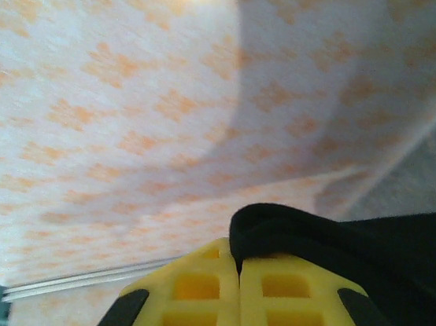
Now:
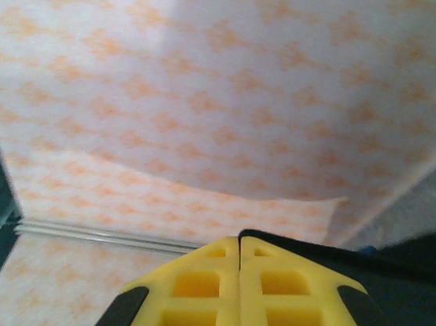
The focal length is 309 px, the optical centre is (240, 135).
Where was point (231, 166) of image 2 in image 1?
[181, 204]
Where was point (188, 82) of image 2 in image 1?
[72, 162]
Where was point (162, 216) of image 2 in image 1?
[140, 250]
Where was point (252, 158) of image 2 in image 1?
[198, 193]
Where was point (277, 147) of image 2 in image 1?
[220, 178]
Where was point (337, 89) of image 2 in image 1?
[258, 116]
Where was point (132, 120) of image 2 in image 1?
[42, 205]
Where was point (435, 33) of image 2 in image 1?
[361, 23]
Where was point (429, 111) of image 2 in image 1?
[387, 101]
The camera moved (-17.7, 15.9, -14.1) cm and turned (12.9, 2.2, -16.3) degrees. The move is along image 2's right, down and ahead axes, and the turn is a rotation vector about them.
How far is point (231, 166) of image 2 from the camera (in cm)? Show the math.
In image 1: (181, 204)
Lens distortion: small
Corrected for the turn = (181, 204) rotated by (-12.9, -2.2, 16.3) degrees = (135, 259)
Parallax in x = 135 − 231 = -96 px
Pixels from centre = 135 − 240 = -105 px
Depth = (focal length × move right − pixels from centre × move ahead) / parallax = (309 × (-17.7) − (-105) × (-14.1)) / (-96) = (-5469.3 − 1480.5) / (-96) = -6949.8 / (-96) = 72.4 cm
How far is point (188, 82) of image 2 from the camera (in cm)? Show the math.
In image 1: (72, 162)
Lens distortion: small
Corrected for the turn = (72, 162) rotated by (-12.9, -2.2, 16.3) degrees = (40, 181)
Parallax in x = 40 − 188 = -148 px
Pixels from centre = 40 − 240 = -200 px
Depth = (focal length × move right − pixels from centre × move ahead) / parallax = (309 × (-17.7) − (-200) × (-14.1)) / (-148) = (-5469.3 − 2820) / (-148) = -8289.3 / (-148) = 56.0 cm
